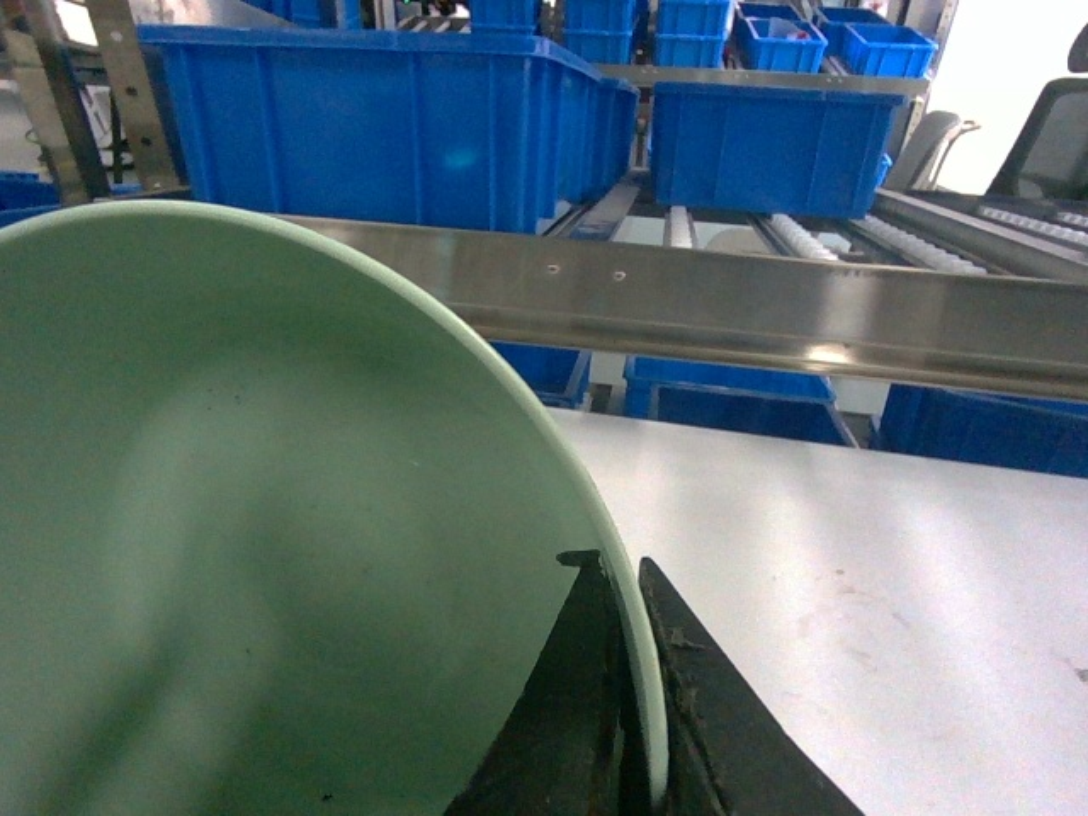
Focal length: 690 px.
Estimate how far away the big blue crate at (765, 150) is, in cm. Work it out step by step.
Physical size ≈ 32.0 cm
Opposite edges: (653, 144), (882, 157)
Size in the image = √((882 − 653)² + (157 − 144)²) = 229 px
Distance from the camera = focal length × physical size / size in the image = 690 × 32.0 / 229 = 96.4 cm
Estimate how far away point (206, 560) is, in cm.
12.5
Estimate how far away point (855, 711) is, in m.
0.421
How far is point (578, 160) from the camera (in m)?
0.837
